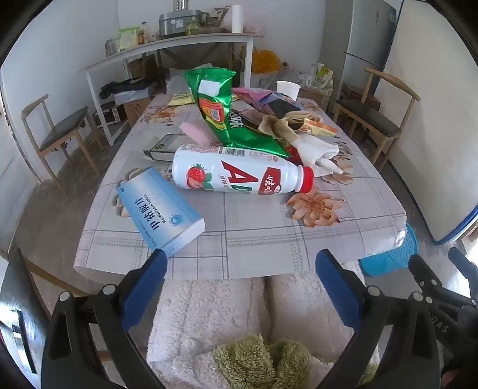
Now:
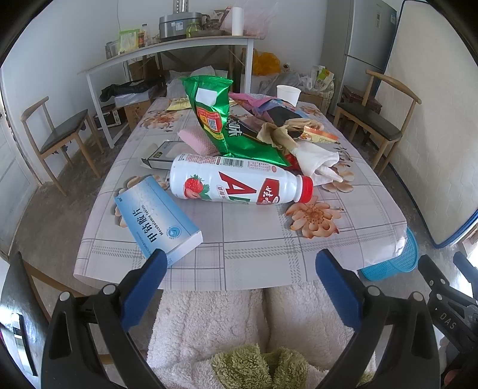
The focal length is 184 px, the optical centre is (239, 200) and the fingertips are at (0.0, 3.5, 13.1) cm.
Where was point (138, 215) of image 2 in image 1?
[140, 204]
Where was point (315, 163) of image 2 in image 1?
[316, 155]
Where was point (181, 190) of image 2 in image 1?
[184, 180]
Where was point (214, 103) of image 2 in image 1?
[217, 93]
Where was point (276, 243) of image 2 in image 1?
[278, 232]
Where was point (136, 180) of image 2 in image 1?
[138, 171]
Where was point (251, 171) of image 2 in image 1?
[253, 161]
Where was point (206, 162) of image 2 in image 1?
[209, 152]
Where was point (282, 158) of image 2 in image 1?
[283, 150]
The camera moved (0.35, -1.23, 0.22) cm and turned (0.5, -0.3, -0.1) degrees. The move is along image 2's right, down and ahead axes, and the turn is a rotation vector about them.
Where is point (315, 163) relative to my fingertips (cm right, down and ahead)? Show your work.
In image 1: (316, 155)
Lens distortion: small
Without the rotation = (316, 155) rotated by (-0.5, 0.3, 0.1) degrees = (317, 157)
Disparity in y = 157 - 163 = -6 px, too small to triangulate
Depth ≈ 26.9 cm
Right of the camera ≈ 12.2 cm
Down from the camera ≈ -5.8 cm
Offset = (right, down, depth) - fingertips = (12.2, -5.8, 26.9) - (0.0, 3.5, 13.1) = (12.2, -9.3, 13.8) cm
Between the fingers? no
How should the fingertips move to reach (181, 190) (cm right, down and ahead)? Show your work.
In image 1: (184, 180)
Lens distortion: small
Without the rotation = (184, 180) rotated by (-0.5, 0.3, 0.1) degrees = (185, 182)
Disparity in y = 182 - 190 = -8 px, too small to triangulate
Depth ≈ 23.6 cm
Right of the camera ≈ -7.7 cm
Down from the camera ≈ -1.3 cm
Offset = (right, down, depth) - fingertips = (-7.7, -1.3, 23.6) - (0.0, 3.5, 13.1) = (-7.7, -4.8, 10.5) cm
Between the fingers? no
